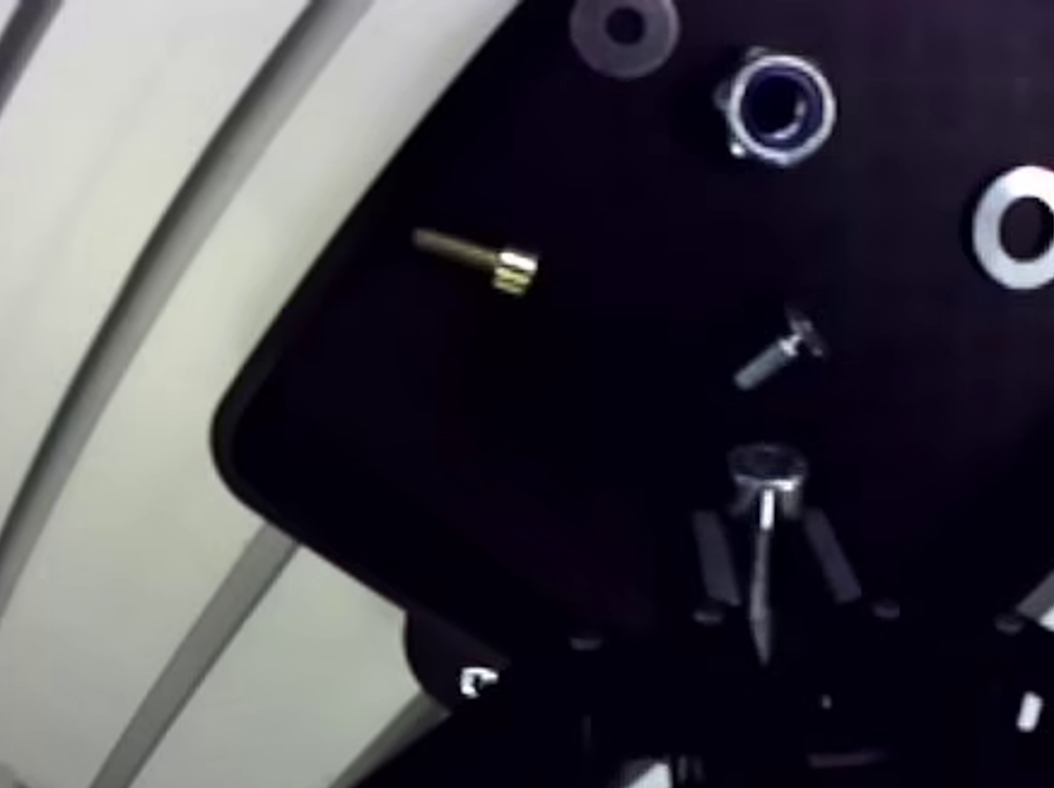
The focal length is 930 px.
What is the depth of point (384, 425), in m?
0.169
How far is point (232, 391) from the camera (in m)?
0.148
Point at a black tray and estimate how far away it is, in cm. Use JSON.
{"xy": [541, 459], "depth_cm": 17.4}
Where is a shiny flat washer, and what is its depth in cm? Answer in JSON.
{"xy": [1023, 225], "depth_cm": 15.9}
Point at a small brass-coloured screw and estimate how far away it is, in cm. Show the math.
Pixel: (478, 256)
Endpoints: (421, 249), (531, 277)
Apparent size = √((531 − 421)² + (277 − 249)²) = 114 px
Physical size ≈ 1.9 cm
Depth = focal length × physical size ÷ apparent size = 930 × 1.9 ÷ 114 = 15.5 cm
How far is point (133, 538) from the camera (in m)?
0.180
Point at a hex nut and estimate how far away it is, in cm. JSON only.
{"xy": [777, 107], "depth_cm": 14.3}
